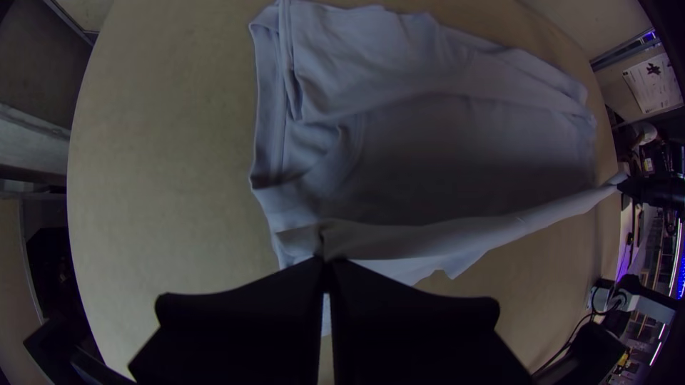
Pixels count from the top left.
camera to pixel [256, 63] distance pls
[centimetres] 20.9 centimetres.
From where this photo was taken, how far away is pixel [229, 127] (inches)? 8.3 inches.
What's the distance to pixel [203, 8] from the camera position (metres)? 0.219 metres.
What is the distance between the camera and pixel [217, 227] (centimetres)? 20.2 centimetres.
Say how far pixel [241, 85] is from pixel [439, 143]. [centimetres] 20.1 centimetres.
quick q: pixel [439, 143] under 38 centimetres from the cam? Yep.
